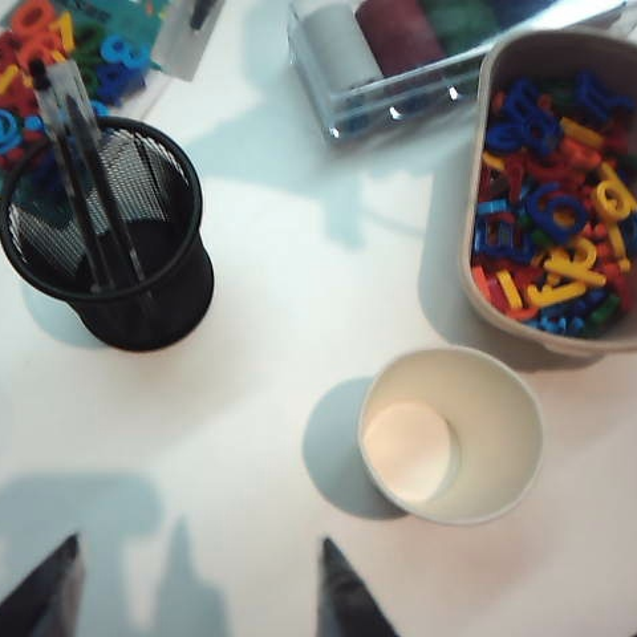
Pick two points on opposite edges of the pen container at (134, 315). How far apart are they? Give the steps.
Real size ≈ 12.5 cm
Edge pixels: (28, 154), (210, 299)
Size in the image = sqrt((210 - 28)^2 + (299 - 154)^2) = 233 px
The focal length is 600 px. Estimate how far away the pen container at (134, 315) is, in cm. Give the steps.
Distance from the camera = focal length * real size / size in the image = 600 * 12.5 / 233 = 32.2 cm
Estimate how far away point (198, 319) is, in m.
0.35
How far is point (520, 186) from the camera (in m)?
0.34
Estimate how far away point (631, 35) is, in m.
0.40
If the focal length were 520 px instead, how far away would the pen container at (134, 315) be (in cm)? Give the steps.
Distance from the camera = focal length * real size / size in the image = 520 * 12.5 / 233 = 27.9 cm
